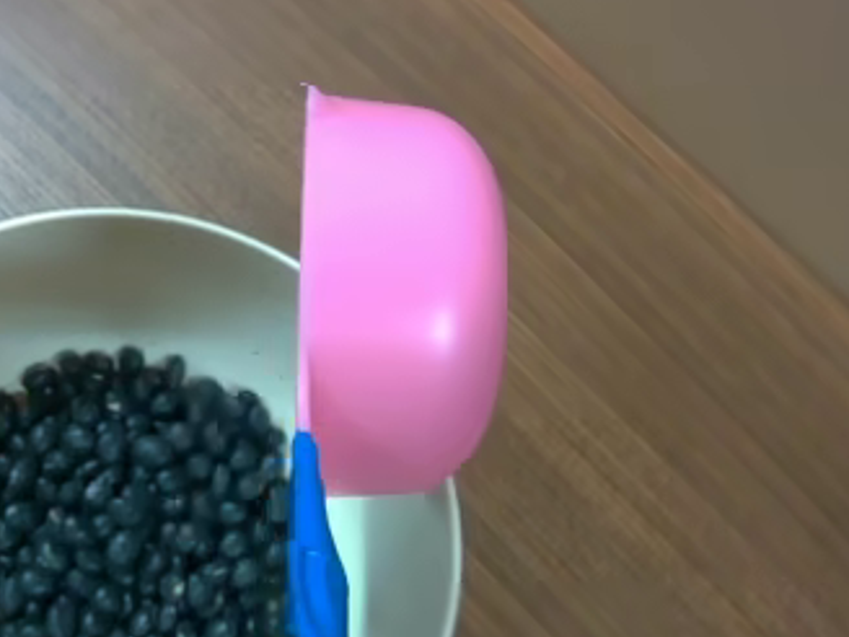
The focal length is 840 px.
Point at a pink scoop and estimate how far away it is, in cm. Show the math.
Pixel: (402, 203)
Edge pixels: (300, 290), (504, 295)
Size in pixels = sqrt((504 - 300)^2 + (295 - 290)^2) = 204 px
Real size ≈ 3.0 cm
Depth = focal length * real size / size in pixels = 840 * 3.0 / 204 = 12.4 cm
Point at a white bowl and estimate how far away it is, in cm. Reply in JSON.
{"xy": [45, 283], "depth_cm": 23.3}
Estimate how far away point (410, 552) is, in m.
0.23
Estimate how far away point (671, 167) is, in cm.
41.2
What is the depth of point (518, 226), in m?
0.38
